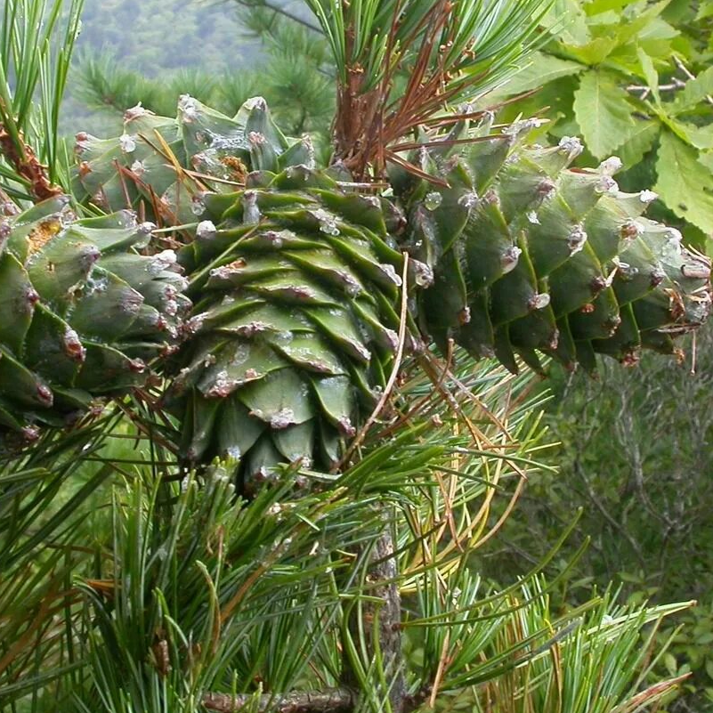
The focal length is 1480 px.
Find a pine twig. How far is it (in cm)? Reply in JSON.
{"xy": [285, 705], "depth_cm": 58.5}
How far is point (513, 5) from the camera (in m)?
0.604
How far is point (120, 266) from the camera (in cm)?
46.2
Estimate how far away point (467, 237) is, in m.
0.520
